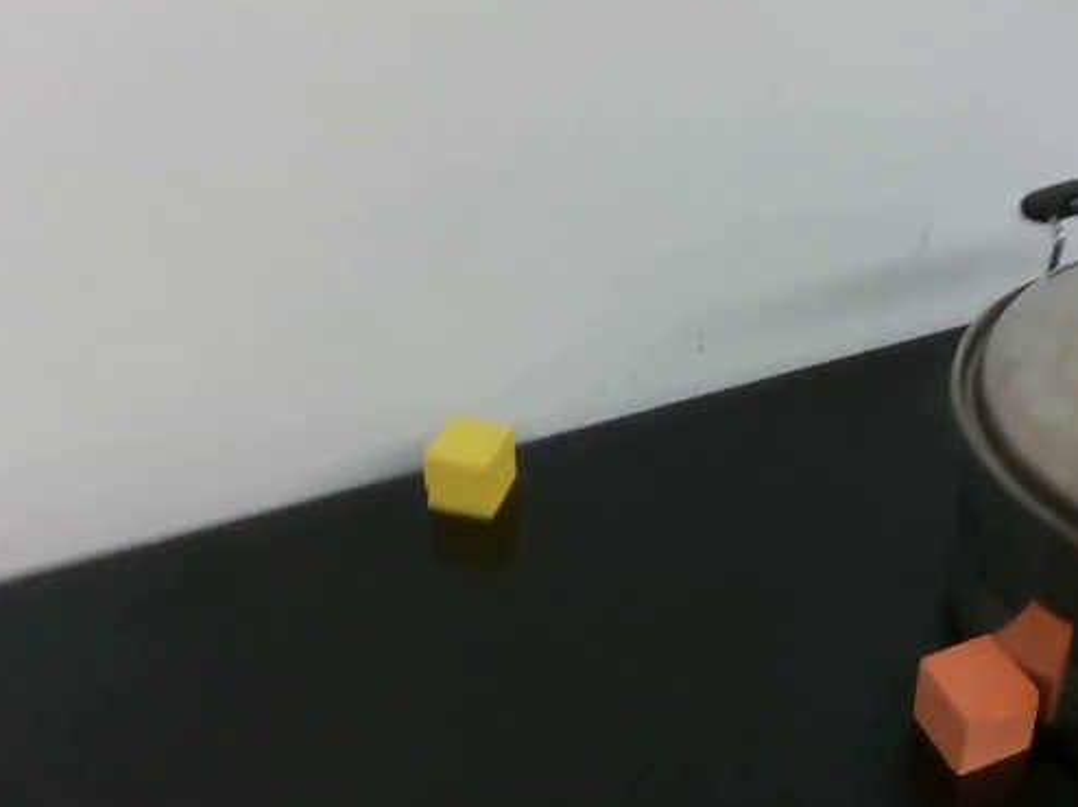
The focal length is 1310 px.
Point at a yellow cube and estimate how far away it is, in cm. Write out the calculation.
Position in the image: (468, 470)
Endpoints: (465, 518), (476, 418)
Span in the image = √((476 − 465)² + (518 − 418)²) = 101 px
True span ≈ 5.2 cm
Distance from the camera = focal length × true span ÷ span in the image = 1310 × 5.2 ÷ 101 = 67.4 cm
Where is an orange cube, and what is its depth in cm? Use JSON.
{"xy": [974, 703], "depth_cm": 54.0}
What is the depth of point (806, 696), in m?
0.582
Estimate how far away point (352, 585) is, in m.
0.646
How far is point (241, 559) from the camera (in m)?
0.664
